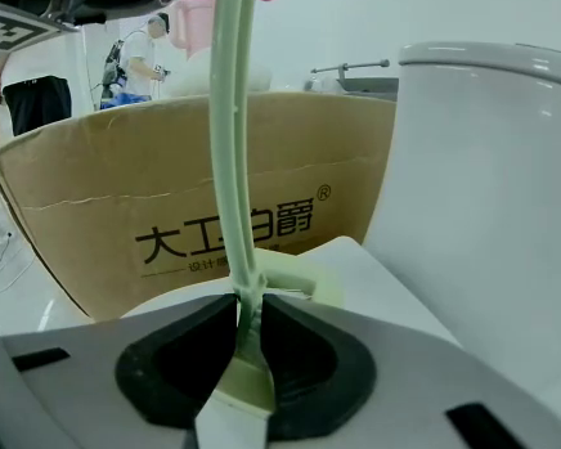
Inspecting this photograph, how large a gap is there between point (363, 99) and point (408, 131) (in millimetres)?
147

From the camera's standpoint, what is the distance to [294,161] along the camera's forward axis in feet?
1.116

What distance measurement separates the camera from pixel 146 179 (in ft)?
0.806

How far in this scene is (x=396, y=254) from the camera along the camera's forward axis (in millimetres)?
307

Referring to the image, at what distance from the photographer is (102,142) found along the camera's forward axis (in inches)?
7.33

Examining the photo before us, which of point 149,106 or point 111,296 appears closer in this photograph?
point 149,106

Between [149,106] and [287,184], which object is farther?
[287,184]

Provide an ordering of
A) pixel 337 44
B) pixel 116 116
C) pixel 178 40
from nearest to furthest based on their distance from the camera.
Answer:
pixel 116 116, pixel 178 40, pixel 337 44

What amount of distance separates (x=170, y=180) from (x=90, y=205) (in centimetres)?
14.8

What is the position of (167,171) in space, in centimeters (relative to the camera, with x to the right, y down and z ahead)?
(-17.0, -7.9, 25.5)

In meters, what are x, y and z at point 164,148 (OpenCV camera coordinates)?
(-0.166, -0.109, 0.233)

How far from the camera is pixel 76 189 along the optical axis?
20.0cm

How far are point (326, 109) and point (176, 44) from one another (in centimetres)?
35.3

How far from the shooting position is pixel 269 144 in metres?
0.300

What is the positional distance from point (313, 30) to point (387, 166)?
0.723 meters

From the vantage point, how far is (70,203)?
20.4 centimetres

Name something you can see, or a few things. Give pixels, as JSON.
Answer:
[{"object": "brush", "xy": [233, 109]}]

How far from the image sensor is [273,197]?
371mm
